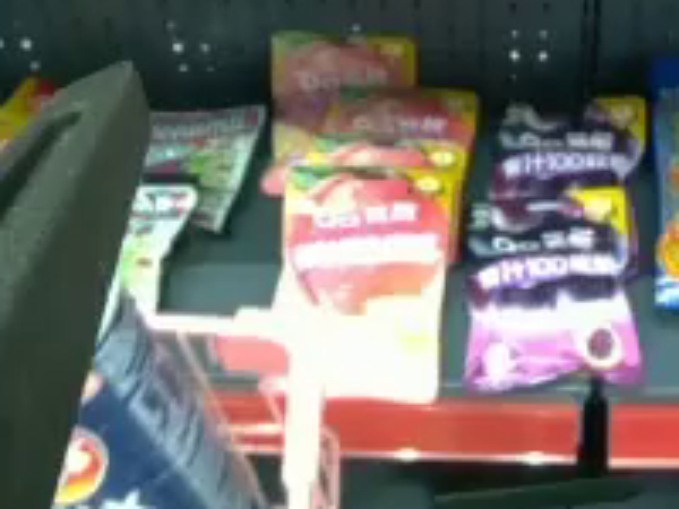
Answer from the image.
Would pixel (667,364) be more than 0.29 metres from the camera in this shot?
yes
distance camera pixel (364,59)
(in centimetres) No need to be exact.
about 87 centimetres
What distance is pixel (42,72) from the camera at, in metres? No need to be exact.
about 0.93 metres
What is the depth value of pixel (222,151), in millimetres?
about 863 millimetres
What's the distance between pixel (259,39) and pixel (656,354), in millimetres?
about 400 millimetres
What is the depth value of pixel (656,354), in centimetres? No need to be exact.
about 69 centimetres
